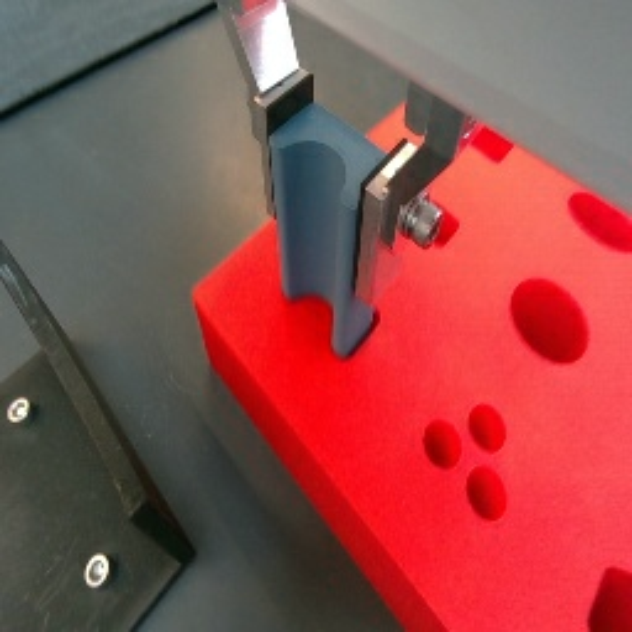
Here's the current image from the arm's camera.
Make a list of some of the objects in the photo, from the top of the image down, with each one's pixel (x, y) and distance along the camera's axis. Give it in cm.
red block with holes: [472, 453], 14.6 cm
black metal bracket: [87, 539], 16.6 cm

